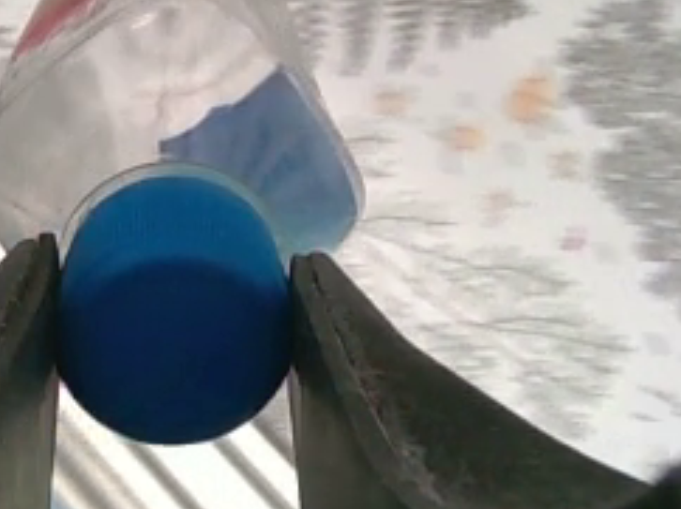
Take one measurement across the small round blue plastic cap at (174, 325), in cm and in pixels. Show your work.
Real size ≈ 3.3 cm
Opposite edges: (174, 175), (174, 442)
Size in pixels = 442 - 175 = 267 px
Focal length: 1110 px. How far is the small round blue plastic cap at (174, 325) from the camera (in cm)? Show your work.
Depth = focal length · real size / size in pixels = 1110 · 3.3 / 267 = 13.7 cm
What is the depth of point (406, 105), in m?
0.42
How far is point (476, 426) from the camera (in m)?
0.09
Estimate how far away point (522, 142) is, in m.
0.41
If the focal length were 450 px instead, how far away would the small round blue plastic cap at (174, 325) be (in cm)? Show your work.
Depth = focal length · real size / size in pixels = 450 · 3.3 / 267 = 5.6 cm
